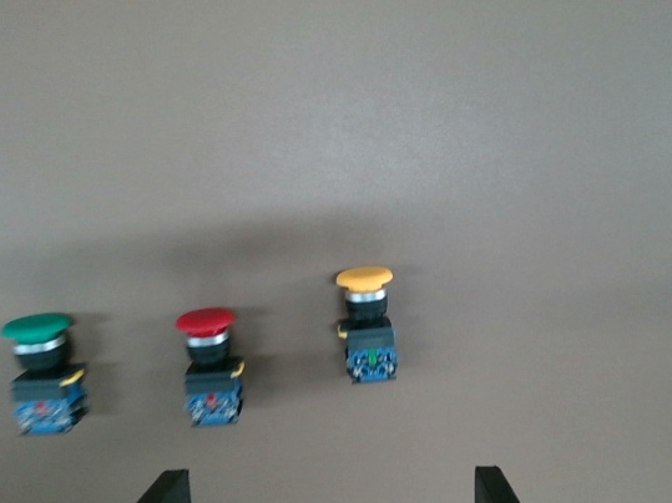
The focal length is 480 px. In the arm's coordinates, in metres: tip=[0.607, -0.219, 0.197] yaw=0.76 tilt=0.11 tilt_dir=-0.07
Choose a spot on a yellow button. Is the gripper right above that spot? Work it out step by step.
Yellow button: at (364, 326)
Going straight down, the gripper lands at: (326, 327)
Gap right in the picture ≈ 0.027 m
Gap up in the picture ≈ 0.006 m
Picture right, in the arm's axes = (cos(yaw), sin(yaw)) = (cos(0.76), sin(0.76)) = (0.725, 0.689)
Picture up, in the arm's axes = (-sin(yaw), cos(yaw)) = (-0.689, 0.725)
Move = gap right × picture right + gap up × picture up = 0.027 × (0.725, 0.689) + 0.006 × (-0.689, 0.725) = (0.015, 0.023) m
New position = tip + move = (0.607, -0.219) + (0.015, 0.023) = (0.622, -0.196) m
Distance to move = √(0.015² + 0.023²) = 0.027 m
Lined up (within 0.02 m)? 0.027 ≥ 0.02, so no
